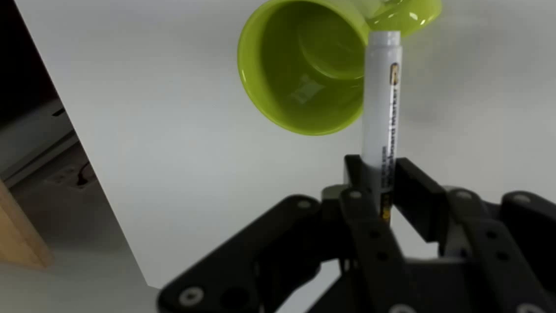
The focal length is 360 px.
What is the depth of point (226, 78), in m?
0.349
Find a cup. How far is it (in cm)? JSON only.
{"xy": [302, 43], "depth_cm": 29.3}
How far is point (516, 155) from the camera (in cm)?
29.2
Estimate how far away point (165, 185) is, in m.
0.461
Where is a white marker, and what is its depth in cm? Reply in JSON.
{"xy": [383, 53], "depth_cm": 14.6}
